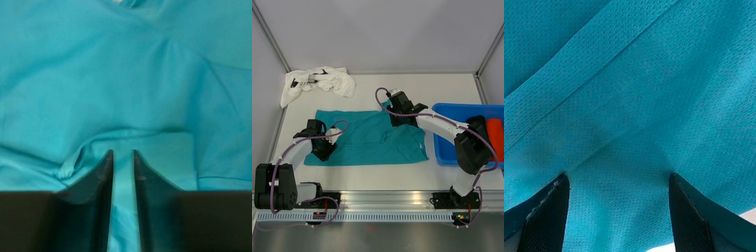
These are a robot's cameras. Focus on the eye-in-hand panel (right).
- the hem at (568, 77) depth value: 4.8 in
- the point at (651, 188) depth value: 6.0 in
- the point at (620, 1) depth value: 4.3 in
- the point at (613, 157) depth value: 5.6 in
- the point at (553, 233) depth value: 4.3 in
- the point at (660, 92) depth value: 4.9 in
